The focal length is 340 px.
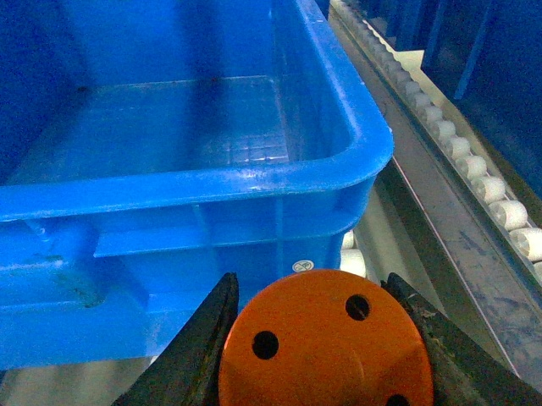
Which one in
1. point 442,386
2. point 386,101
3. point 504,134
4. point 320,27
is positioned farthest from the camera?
point 386,101

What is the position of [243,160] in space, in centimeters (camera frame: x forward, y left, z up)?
(38.6, 3.7, 5.7)

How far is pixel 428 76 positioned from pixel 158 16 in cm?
40.1

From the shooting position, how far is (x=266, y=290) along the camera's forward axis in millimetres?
77

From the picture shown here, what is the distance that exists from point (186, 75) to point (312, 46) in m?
0.35

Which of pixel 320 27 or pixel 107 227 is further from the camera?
pixel 320 27

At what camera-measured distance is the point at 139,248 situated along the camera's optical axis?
0.12 m

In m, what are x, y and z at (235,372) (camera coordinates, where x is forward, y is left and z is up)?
(0.068, 0.008, -0.033)

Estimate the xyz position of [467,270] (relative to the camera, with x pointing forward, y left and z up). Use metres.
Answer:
(0.258, -0.147, -0.046)

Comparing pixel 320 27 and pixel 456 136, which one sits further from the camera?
pixel 456 136

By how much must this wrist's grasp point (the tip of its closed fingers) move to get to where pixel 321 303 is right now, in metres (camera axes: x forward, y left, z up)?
(-0.027, -0.001, 0.002)

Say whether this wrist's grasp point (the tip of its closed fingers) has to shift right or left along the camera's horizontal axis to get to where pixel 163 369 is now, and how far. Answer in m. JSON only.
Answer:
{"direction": "left", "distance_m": 0.030}

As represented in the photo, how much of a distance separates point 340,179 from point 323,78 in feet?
0.27

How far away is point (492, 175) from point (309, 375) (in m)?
0.39

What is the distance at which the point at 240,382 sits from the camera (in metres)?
0.07

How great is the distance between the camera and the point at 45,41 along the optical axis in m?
0.43

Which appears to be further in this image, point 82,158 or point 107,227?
point 82,158

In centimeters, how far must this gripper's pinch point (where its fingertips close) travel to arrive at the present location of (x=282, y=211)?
2.9

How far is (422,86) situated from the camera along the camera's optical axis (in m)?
0.54

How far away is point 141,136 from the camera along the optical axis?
1.370 ft

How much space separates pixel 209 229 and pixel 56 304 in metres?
0.06

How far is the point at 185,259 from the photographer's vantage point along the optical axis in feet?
0.44

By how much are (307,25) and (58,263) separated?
0.19 meters

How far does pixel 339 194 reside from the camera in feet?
0.40

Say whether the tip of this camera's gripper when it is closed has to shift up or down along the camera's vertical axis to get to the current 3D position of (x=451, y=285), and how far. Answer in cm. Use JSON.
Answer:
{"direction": "down", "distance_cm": 3.7}

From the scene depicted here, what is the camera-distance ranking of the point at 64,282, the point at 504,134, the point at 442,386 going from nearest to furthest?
the point at 442,386 → the point at 64,282 → the point at 504,134

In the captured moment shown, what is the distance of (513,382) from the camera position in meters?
0.06
